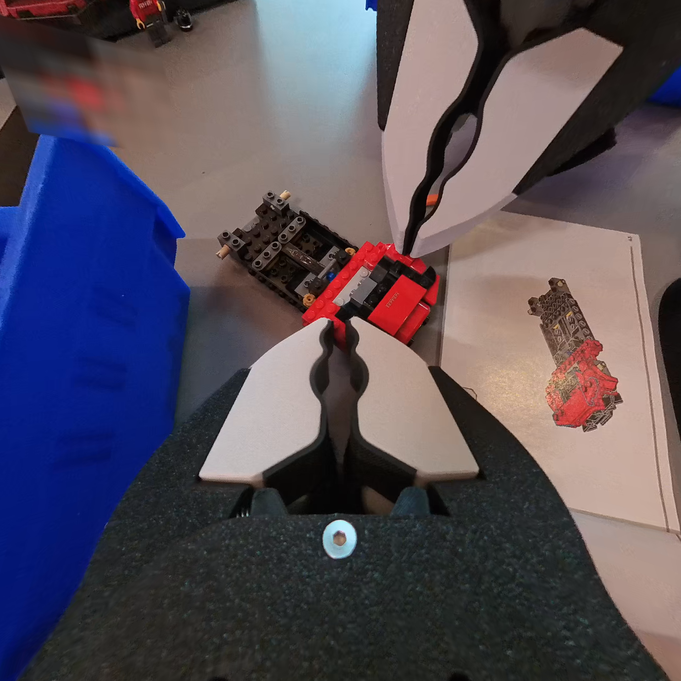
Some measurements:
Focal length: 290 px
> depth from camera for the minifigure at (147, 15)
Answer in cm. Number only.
22.8
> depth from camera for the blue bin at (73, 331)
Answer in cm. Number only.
8.2
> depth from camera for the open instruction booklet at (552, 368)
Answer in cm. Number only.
16.8
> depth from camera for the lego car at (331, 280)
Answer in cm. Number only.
17.2
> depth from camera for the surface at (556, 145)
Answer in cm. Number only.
9.4
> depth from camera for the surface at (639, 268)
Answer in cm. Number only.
19.0
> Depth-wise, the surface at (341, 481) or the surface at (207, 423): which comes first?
surface at (207, 423)
